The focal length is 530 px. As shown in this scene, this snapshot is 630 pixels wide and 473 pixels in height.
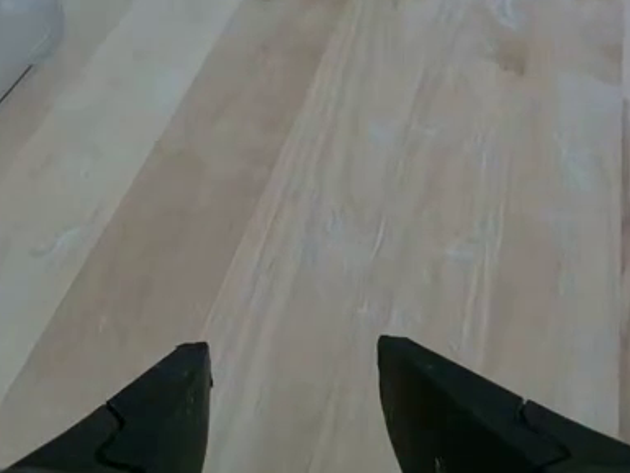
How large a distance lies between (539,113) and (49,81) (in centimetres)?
21.6

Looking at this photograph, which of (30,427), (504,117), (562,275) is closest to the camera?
(30,427)

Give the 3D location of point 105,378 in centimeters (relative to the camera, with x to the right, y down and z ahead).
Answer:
(-6.5, 4.4, 15.6)

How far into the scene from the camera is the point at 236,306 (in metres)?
0.178

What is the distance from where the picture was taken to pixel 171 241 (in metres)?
0.185

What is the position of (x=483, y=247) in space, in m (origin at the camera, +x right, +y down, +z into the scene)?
(0.062, 0.005, 0.211)

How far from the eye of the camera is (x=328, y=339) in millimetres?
178

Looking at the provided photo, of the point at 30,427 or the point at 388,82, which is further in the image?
the point at 388,82

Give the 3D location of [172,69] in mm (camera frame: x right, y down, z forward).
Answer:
(-63, -73, 229)

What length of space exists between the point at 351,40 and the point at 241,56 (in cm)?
5.5

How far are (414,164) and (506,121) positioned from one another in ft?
0.176

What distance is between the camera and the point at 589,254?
219mm

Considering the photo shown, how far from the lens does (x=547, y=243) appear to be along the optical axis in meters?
0.218

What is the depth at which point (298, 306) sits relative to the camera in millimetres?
183

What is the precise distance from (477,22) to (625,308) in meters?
0.158

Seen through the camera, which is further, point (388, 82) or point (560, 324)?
point (388, 82)

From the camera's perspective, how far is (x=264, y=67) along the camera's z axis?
24.0 centimetres

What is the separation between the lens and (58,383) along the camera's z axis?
152 mm

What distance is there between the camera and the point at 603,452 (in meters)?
0.065

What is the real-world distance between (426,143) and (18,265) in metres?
0.168

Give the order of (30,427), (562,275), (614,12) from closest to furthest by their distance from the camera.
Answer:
(30,427), (562,275), (614,12)

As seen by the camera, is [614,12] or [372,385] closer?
[372,385]

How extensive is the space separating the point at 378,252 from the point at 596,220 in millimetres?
94
